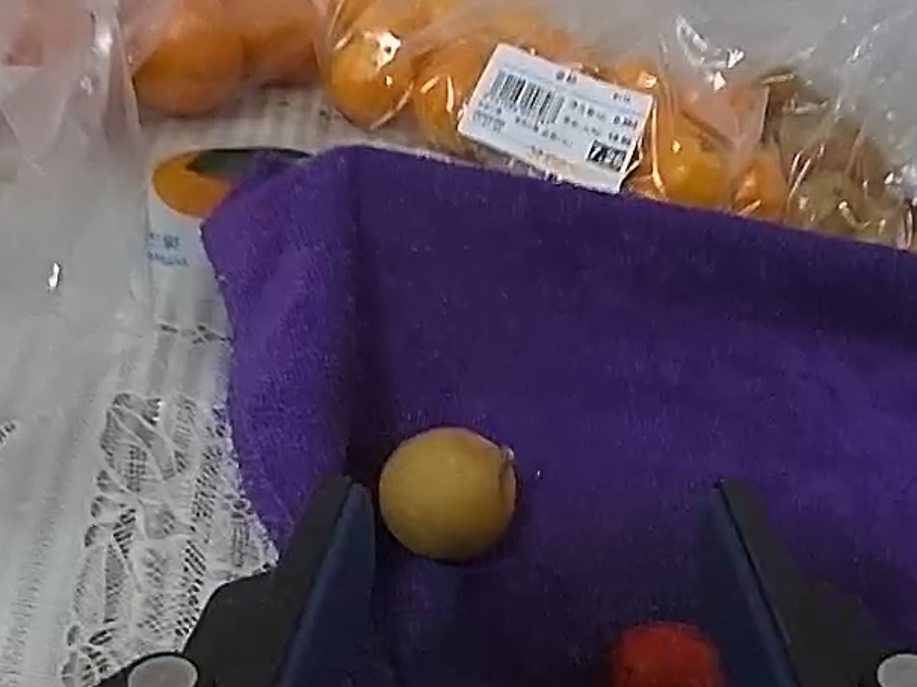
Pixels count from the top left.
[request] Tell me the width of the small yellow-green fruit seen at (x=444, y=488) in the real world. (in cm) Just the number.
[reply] 2.6
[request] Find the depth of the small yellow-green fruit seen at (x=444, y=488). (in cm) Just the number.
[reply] 17.3
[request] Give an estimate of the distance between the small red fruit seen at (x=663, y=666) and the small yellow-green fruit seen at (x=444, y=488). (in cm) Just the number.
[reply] 5.3
